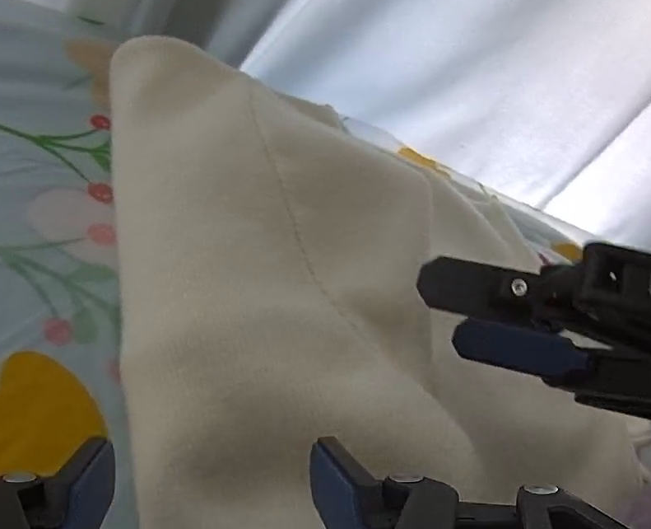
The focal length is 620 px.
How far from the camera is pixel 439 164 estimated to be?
541 mm

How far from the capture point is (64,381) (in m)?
0.193

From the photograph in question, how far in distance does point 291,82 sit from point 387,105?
85 mm

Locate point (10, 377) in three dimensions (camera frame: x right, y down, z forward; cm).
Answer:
(-10.3, 3.7, 18.2)

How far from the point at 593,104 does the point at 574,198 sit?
11.8 cm

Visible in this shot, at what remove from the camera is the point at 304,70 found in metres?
0.449

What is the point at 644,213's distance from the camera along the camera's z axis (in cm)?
60.6

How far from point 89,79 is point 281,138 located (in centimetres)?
13.4

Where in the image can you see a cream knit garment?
(290, 335)

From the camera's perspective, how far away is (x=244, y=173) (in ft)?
0.757

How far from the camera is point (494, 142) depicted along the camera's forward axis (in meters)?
0.539

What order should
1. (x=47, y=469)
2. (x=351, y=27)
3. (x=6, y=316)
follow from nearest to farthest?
(x=47, y=469), (x=6, y=316), (x=351, y=27)

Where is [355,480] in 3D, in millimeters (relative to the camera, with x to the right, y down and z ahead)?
(6, 39, 109)

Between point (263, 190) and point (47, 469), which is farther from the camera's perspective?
point (263, 190)

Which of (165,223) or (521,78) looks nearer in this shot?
(165,223)

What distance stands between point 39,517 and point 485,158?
0.524 meters

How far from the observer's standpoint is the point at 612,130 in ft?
1.735

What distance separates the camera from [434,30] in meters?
0.439
